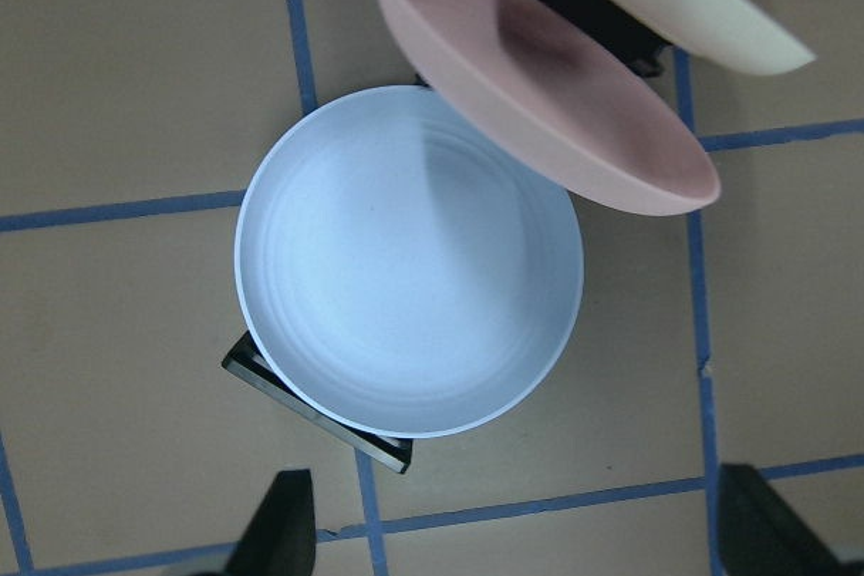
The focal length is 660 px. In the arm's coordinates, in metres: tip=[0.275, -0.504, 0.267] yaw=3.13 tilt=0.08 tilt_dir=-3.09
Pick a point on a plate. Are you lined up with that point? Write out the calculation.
Plate: at (408, 265)
Going straight down, the gripper lands at: (450, 296)
Offset right in the picture ≈ -0.026 m
Offset up in the picture ≈ 0.021 m
Picture right, in the arm's axes = (cos(yaw), sin(yaw)) = (cos(3.13), sin(3.13)) = (-1.000, 0.012)
Picture up, in the arm's axes = (-sin(yaw), cos(yaw)) = (-0.012, -1.000)
Move = offset right × picture right + offset up × picture up = -0.026 × (-1.000, 0.012) + 0.021 × (-0.012, -1.000) = (0.026, -0.021) m
Goal = tip + move = (0.275, -0.504) + (0.026, -0.021) = (0.301, -0.525) m
Length of the move = √(0.026² + (-0.021)²) = 0.033 m
Lined up (within 0.02 m)? 0.033 ≥ 0.02, so no
